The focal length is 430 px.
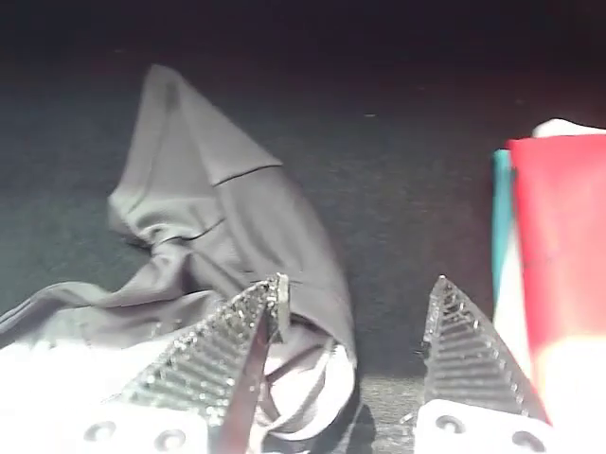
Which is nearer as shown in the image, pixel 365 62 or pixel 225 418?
pixel 225 418

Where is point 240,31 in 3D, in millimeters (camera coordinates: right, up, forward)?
(-40, 127, 288)

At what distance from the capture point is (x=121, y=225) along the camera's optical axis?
27.4 cm

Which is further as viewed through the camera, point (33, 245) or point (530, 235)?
point (33, 245)

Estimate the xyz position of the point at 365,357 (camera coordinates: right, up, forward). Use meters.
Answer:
(0.038, -0.079, 0.248)

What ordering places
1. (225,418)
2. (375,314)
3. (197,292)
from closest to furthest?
(225,418), (197,292), (375,314)

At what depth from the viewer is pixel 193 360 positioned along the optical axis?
3.03 inches

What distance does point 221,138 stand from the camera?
27.4 cm

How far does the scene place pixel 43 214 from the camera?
0.941ft

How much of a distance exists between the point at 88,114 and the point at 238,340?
0.264 m

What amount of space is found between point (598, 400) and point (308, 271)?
0.398 ft

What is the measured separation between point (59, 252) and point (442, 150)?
0.252 meters

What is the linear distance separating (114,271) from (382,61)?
0.218 meters

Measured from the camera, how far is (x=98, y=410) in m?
0.062

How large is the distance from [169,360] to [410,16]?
0.270 m

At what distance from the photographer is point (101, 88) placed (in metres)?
0.294

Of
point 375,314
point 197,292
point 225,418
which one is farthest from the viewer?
point 375,314

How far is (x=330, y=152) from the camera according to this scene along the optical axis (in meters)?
0.268

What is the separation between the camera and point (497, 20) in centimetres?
26.9

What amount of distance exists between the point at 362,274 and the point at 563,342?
10.6 centimetres

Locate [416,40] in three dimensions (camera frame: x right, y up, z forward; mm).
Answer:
(74, 114, 273)

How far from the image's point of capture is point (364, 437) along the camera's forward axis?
24.1cm
